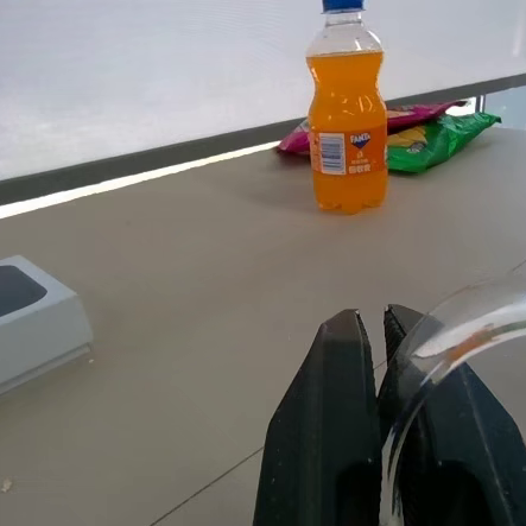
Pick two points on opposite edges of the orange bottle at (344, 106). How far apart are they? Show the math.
Physical size ≈ 5.7 cm
Edge pixels: (310, 107), (383, 105)
Size in pixels = √((383 − 310)² + (107 − 105)²) = 73 px
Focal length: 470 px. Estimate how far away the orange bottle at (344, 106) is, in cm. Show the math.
Distance = focal length × physical size ÷ size in pixels = 470 × 5.7 ÷ 73 = 36.7 cm
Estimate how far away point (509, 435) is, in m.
0.065
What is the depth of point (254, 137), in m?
0.786
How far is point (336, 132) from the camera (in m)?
0.363
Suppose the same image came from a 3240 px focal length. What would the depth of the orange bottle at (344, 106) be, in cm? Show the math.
Distance = focal length × physical size ÷ size in pixels = 3240 × 5.7 ÷ 73 = 253.0 cm
